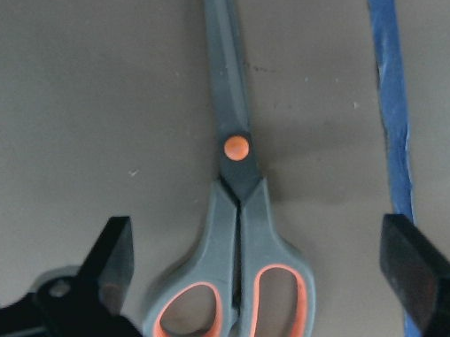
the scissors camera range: 7 inches
